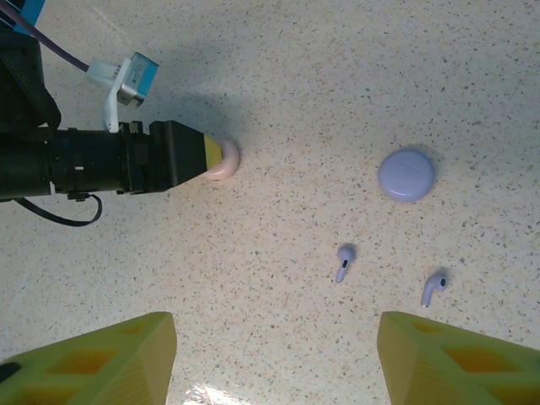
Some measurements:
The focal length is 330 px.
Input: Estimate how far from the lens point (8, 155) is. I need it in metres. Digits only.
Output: 0.245
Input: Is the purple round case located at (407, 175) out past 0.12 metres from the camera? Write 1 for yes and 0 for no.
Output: 1
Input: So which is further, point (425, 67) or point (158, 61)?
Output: point (158, 61)
